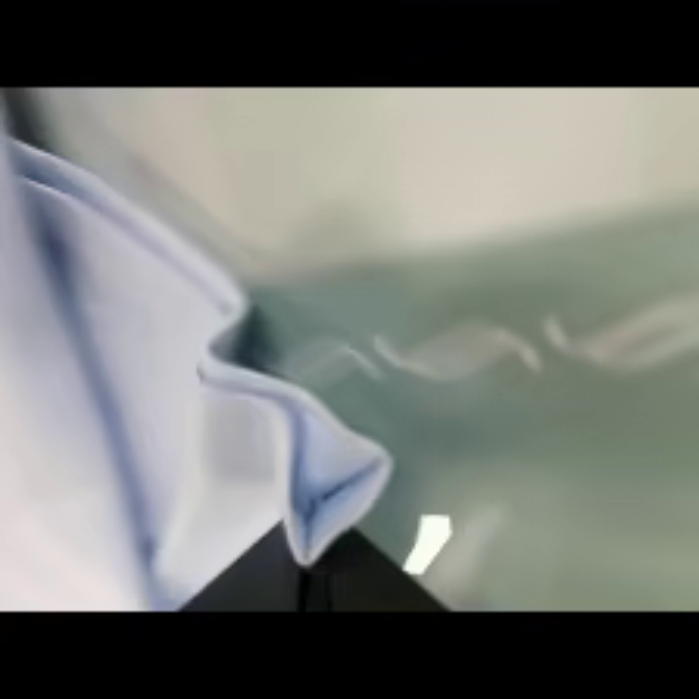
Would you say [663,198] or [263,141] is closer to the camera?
[663,198]

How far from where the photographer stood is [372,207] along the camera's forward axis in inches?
5.37

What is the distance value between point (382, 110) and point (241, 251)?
0.188ft

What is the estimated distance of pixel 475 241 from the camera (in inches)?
5.14

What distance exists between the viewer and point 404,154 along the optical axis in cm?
12.3

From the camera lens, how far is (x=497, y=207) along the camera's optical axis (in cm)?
11.9

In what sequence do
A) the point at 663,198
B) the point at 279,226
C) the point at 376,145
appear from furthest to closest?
the point at 279,226, the point at 376,145, the point at 663,198

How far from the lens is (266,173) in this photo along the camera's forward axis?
5.75 inches

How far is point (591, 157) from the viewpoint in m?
0.106

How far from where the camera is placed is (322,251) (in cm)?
15.6

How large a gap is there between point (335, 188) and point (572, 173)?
0.150ft

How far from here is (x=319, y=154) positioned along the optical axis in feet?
0.440

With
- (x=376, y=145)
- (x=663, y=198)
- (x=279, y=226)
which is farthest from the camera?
(x=279, y=226)

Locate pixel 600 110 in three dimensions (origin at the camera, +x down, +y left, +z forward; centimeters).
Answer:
(-3.9, -4.2, 10.2)

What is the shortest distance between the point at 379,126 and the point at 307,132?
16 mm

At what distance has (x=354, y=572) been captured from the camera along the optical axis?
14.6cm

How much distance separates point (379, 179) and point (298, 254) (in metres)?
0.034

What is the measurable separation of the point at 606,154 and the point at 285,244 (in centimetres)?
7.3

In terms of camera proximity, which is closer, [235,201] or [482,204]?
[482,204]

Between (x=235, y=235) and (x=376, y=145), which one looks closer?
(x=376, y=145)

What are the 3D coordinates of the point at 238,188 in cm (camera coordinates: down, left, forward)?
(-4.3, 1.4, 15.4)

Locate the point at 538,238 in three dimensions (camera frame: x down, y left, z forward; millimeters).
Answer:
(-26, -40, 123)

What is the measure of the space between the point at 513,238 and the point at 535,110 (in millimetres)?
25
